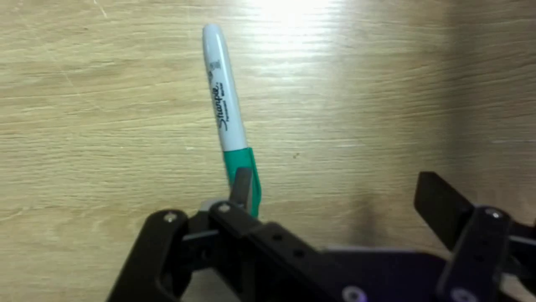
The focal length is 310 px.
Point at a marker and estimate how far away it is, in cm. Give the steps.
Position in the image: (239, 157)
Edge pixels: (216, 124), (241, 118)
Size in the image = sqrt((241 - 216)**2 + (124 - 118)**2) = 26 px
True size ~ 1.8 cm
Depth = focal length * true size / size in the image = 310 * 1.8 / 26 = 21.5 cm
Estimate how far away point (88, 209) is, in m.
0.24
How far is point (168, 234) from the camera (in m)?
0.10
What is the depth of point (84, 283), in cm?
24.4
